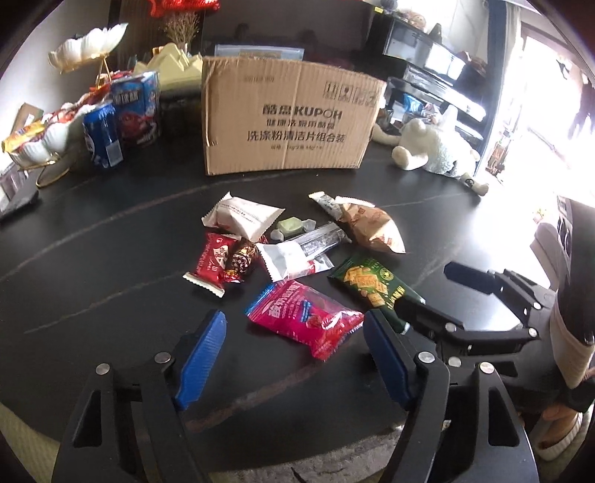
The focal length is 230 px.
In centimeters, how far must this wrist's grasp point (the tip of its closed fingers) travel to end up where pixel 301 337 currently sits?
3.1

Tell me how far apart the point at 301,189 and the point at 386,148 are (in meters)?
0.307

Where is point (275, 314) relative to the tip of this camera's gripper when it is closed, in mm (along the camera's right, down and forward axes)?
(-13, 9, 26)

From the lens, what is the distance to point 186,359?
0.234ft

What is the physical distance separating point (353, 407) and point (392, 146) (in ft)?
1.767

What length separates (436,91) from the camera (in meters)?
1.158

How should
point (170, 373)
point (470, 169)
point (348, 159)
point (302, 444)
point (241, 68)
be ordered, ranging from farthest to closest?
point (470, 169)
point (348, 159)
point (241, 68)
point (302, 444)
point (170, 373)

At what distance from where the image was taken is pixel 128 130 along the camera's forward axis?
0.898 ft

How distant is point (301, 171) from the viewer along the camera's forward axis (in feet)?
1.030

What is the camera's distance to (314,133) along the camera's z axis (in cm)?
26.8

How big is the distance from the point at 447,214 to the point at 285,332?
34.3cm

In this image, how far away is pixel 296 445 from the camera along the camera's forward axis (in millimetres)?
114

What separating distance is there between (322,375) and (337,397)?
0.021 metres

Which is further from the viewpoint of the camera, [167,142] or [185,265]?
[167,142]

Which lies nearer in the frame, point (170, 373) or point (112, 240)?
point (170, 373)

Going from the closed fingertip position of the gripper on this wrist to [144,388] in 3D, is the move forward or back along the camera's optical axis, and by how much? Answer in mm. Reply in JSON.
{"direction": "back", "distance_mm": 79}

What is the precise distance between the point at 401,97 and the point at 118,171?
219.2cm

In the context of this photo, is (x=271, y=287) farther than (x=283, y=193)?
No

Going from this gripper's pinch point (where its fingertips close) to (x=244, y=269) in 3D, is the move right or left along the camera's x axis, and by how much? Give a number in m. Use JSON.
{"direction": "left", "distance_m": 0.040}

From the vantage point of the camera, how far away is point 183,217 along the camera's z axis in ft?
0.737

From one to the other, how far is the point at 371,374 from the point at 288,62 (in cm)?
30.9

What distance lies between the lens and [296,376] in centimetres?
14.8

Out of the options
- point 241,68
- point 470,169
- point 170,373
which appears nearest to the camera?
point 170,373

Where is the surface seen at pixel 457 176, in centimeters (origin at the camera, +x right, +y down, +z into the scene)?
(40.6, -19.0, 44.2)

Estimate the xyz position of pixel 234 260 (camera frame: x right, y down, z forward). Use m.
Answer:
(-0.049, 0.006, 0.181)

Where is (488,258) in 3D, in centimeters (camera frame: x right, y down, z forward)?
(31.9, 1.0, 27.7)

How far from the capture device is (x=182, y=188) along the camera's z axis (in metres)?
0.255
